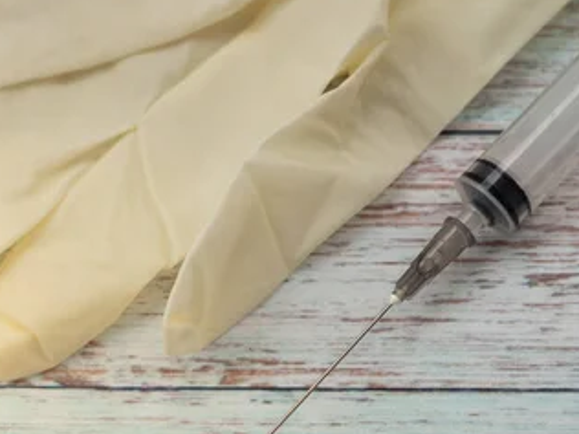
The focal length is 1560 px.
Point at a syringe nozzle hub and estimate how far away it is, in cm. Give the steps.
Location: (436, 257)
Endpoints: (396, 299), (468, 224)
Size in the image = sqrt((468 - 396)^2 + (299 - 224)^2) = 104 px
True size: about 1.6 cm
Depth = focal length * true size / size in the image = 1560 * 1.6 / 104 = 24.0 cm
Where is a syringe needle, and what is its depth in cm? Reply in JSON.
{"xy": [327, 374], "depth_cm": 23.9}
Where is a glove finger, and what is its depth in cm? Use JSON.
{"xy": [176, 167], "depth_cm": 24.2}
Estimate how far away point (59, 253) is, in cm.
23.9
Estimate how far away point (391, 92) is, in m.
0.247
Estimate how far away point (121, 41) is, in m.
0.247
